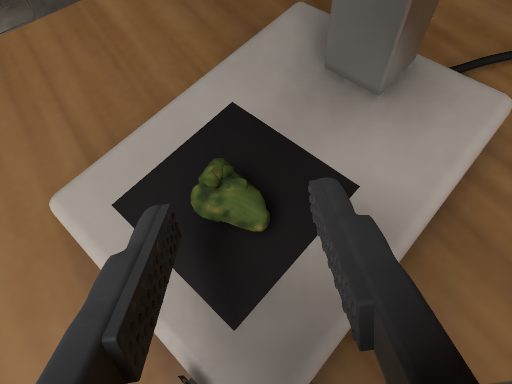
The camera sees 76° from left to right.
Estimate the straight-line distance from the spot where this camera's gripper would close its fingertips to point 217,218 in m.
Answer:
0.02

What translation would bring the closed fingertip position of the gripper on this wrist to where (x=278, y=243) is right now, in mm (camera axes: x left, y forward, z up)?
(-16, 19, -22)

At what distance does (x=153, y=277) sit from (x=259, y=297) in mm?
61

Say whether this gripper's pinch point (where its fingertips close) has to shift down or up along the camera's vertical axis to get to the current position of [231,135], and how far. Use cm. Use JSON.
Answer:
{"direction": "up", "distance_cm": 3.4}

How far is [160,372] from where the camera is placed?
0.16 m

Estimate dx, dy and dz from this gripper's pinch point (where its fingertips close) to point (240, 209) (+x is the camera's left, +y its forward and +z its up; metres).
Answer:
(0.002, 0.011, -0.005)

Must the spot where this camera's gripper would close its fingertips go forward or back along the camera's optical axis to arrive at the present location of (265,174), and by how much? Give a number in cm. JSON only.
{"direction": "forward", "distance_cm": 3.7}

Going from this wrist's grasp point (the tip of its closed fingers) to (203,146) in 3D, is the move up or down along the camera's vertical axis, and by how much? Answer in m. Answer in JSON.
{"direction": "up", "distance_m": 0.028}

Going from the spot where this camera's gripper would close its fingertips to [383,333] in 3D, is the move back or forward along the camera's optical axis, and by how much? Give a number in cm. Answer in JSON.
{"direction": "back", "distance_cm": 7.0}

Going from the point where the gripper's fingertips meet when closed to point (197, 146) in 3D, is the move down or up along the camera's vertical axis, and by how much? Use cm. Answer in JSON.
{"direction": "up", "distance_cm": 2.8}

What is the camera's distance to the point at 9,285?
192mm

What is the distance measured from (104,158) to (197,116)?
0.189 ft

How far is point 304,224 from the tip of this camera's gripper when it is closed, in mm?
38

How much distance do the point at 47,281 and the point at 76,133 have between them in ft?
0.36

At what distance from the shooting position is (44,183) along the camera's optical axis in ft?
0.73

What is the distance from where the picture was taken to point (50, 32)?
303mm

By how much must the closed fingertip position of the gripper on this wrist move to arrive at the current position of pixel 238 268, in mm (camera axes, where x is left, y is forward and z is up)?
(3, 15, -32)

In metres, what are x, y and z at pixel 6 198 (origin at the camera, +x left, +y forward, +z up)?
(0.167, 0.221, -0.004)

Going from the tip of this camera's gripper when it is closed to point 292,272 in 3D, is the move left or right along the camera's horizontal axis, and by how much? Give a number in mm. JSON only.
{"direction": "right", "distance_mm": 22}

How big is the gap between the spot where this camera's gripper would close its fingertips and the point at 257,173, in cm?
4.0
